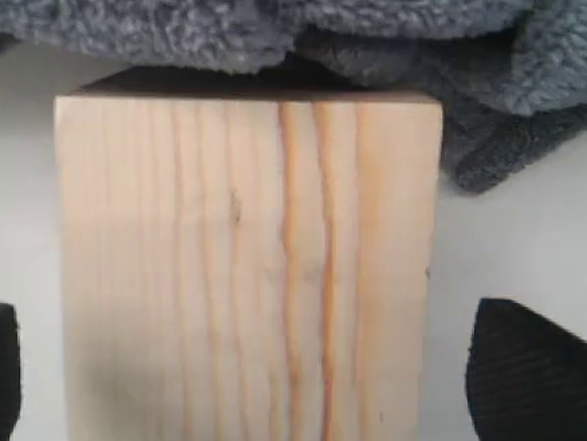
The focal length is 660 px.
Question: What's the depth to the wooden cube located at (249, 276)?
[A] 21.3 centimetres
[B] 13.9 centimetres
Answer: B

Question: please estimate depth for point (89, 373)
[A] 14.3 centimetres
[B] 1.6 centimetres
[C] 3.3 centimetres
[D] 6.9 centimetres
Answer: A

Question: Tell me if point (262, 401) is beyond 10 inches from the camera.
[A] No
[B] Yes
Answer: A

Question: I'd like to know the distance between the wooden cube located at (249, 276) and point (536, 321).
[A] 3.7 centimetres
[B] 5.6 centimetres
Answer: B

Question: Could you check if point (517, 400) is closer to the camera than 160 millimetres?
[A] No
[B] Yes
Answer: B

